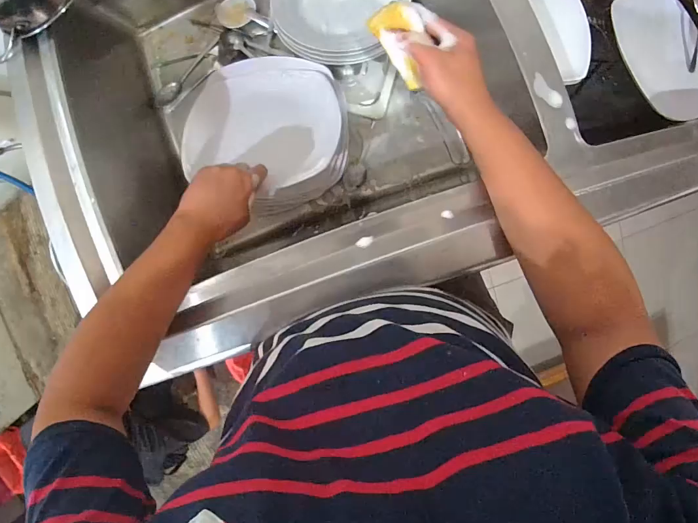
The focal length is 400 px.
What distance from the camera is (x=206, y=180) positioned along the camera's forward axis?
0.440m

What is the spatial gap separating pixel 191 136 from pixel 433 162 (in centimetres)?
40.1

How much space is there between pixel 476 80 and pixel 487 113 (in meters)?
0.034

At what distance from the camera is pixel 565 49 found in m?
0.477

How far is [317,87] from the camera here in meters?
0.583

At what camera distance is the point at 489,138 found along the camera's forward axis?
1.126 ft

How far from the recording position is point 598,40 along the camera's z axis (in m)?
0.493

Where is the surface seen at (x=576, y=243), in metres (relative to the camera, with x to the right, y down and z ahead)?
(0.194, -0.019, 0.305)

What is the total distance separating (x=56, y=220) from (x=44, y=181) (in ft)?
0.168

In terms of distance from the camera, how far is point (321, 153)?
551mm

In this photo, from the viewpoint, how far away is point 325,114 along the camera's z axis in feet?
1.877

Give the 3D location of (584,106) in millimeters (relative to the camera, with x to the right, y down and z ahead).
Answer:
(375, -258, 533)

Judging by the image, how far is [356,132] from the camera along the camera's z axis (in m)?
0.670

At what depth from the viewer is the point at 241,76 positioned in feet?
1.929

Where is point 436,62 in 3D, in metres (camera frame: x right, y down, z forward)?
(0.081, -0.188, 0.339)
